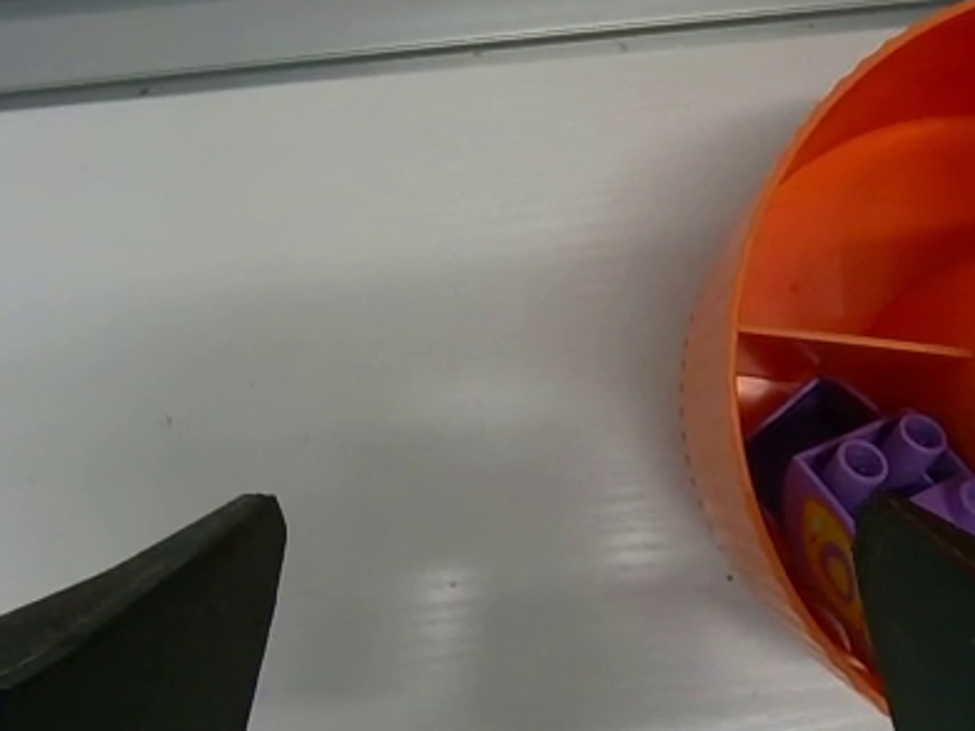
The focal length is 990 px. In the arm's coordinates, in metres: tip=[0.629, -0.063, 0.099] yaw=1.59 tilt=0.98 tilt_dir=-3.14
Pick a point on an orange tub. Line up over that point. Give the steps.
Orange tub: at (866, 223)
Where the gripper would land: (559, 509)
Gap right in the picture ≈ 0.077 m
Gap up in the picture ≈ 0.071 m
Picture right, in the arm's axes = (cos(yaw), sin(yaw)) = (cos(1.59), sin(1.59)) = (-0.019, 1.000)
Picture up, in the arm's axes = (-sin(yaw), cos(yaw)) = (-1.000, -0.019)
Move = gap right × picture right + gap up × picture up = 0.077 × (-0.019, 1.000) + 0.071 × (-1.000, -0.019) = (-0.072, 0.076) m
New position = tip + move = (0.629, -0.063) + (-0.072, 0.076) = (0.557, 0.013) m
Distance to move = √((-0.072)² + 0.076²) = 0.105 m
Already lined up (within 0.02 m)? 0.105 ≥ 0.02, so no
